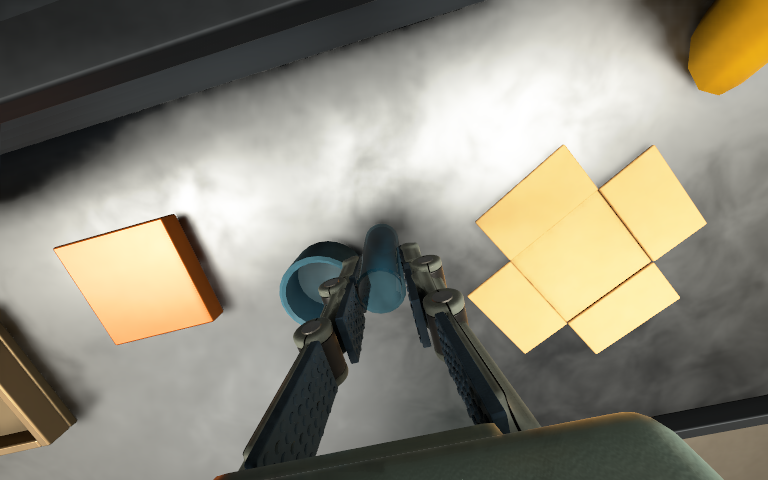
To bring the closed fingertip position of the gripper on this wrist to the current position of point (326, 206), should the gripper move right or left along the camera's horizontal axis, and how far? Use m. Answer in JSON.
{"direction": "left", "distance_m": 0.049}

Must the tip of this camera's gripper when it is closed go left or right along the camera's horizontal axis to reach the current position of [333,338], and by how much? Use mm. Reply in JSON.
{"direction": "left", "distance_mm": 21}

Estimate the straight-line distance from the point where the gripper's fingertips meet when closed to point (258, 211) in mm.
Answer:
138

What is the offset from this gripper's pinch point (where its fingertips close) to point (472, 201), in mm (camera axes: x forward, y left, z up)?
(67, -75, 57)

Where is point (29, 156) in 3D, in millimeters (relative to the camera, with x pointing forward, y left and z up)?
(226, 288, 68)

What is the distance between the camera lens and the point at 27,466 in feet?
1.085

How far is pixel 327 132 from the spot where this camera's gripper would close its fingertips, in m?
0.129

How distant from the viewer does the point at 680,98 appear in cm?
21.2

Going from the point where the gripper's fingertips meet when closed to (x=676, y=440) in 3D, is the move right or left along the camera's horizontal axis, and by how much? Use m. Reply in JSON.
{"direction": "right", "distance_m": 0.036}

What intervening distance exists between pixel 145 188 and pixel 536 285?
0.351m

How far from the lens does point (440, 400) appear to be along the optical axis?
300mm

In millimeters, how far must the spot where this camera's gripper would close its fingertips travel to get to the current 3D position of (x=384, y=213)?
85

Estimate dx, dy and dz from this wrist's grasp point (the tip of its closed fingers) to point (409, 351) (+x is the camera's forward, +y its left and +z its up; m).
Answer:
(0.112, -0.026, -0.088)

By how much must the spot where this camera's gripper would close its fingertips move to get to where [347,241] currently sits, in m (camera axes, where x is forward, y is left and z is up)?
(0.078, 0.033, 0.023)

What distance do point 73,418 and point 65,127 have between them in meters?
0.314

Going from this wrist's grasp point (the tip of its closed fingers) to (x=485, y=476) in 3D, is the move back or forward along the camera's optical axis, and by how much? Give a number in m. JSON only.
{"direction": "back", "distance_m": 0.134}

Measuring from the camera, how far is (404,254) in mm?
164

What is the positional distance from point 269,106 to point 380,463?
0.238m

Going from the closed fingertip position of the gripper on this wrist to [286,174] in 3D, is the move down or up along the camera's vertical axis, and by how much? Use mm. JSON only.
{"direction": "up", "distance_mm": 78}

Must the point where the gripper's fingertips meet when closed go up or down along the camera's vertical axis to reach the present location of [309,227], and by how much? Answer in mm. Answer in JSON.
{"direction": "up", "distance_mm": 35}
